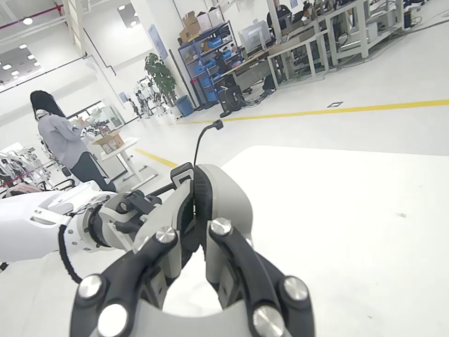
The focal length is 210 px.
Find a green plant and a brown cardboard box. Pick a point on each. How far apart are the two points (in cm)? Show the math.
Green plant: at (156, 69), depth ≈ 524.7 cm
Brown cardboard box: at (109, 142), depth ≈ 279.9 cm
Gap in the image plane ≈ 227.3 cm
Depth gap = 524.7 − 279.9 = 244.8 cm
Total distance = √(gap in the image plane² + depth gap²) = √(227.3² + 244.8²) = 334.1 cm
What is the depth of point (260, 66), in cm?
395.6
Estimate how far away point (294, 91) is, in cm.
336.7
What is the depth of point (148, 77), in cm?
588.8
